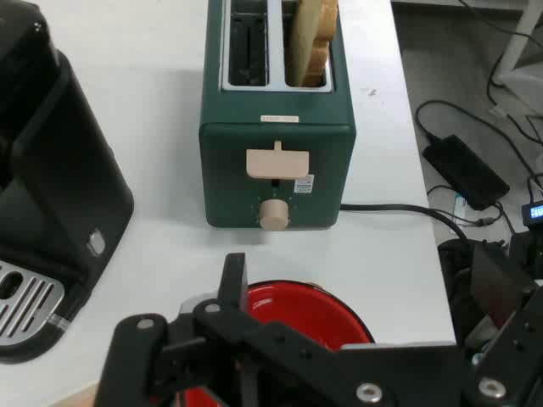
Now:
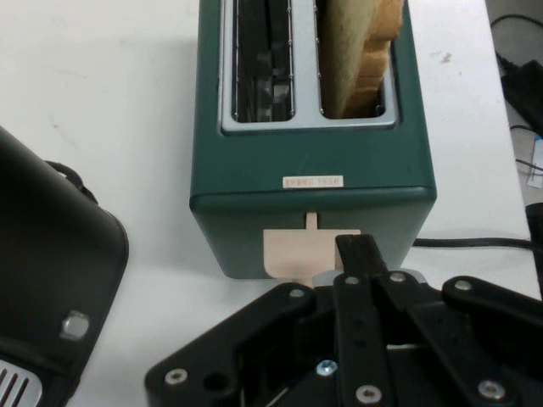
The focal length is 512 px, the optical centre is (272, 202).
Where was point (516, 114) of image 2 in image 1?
[439, 176]
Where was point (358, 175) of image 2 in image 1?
[308, 116]
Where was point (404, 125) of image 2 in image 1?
[337, 91]
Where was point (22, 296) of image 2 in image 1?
[72, 196]
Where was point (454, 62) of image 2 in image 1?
[378, 95]
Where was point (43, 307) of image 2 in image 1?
[82, 214]
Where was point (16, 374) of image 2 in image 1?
[44, 281]
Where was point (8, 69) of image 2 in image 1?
hidden
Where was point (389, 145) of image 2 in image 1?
[328, 102]
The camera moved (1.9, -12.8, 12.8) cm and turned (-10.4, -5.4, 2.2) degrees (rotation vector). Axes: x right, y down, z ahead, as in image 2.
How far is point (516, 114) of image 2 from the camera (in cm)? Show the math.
In image 1: (439, 176)
Lens distortion: small
With the camera's turn undone = (439, 176) rotated by (10.4, 5.4, -2.2) degrees = (497, 70)
Parallax in y = 70 - 114 = -44 px
Pixels from centre = 70 - 202 = -132 px
Depth = (focal length * move down - pixels from centre * move ahead) / parallax = (512 * (-12.8) - (-132) * 12.8) / (-44) = (-6553.6 - (-1689.6)) / (-44) = -4864 / (-44) = 110.5 cm
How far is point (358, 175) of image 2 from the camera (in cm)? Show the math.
In image 1: (308, 116)
Lens distortion: small
With the camera's turn undone = (308, 116) rotated by (10.4, 5.4, -2.2) degrees = (355, 12)
Parallax in y = 12 - 175 = -163 px
Pixels from centre = 12 - 202 = -190 px
Depth = (focal length * move down - pixels from centre * move ahead) / parallax = (512 * (-12.8) - (-190) * 12.8) / (-163) = (-6553.6 - (-2432)) / (-163) = -4121.6 / (-163) = 25.3 cm
